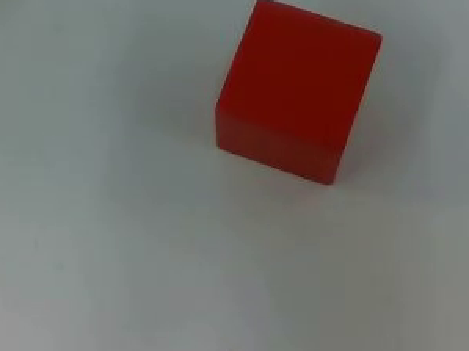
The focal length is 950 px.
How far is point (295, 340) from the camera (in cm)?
36.2
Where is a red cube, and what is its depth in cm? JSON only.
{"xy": [297, 88], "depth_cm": 34.1}
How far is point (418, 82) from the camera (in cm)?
39.1
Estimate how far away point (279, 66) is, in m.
0.343
